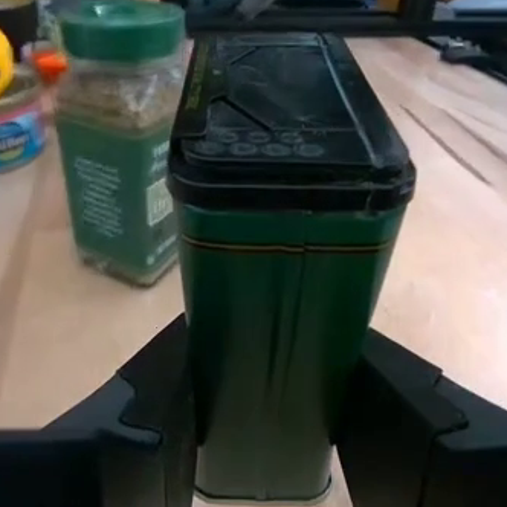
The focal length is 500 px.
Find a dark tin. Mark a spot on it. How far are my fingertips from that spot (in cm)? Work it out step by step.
Where the fingertips would meet: pixel (255, 328), depth ≈ 11.0 cm
Dark tin: pixel (281, 223), depth ≈ 5.9 cm
Ahead = object depth - fingertip depth = 5.9 - 11.0 = -5.1 cm
Right of the fingertips ≈ -0.2 cm
Down from the fingertips ≈ -2.1 cm
Distance = √(ahead² + right² + down²) = √((-5.1)² + (-0.2)² + (-2.1)²) = 5.5 cm
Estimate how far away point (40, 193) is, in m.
0.275
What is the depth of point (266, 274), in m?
0.064
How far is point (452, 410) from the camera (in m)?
0.061
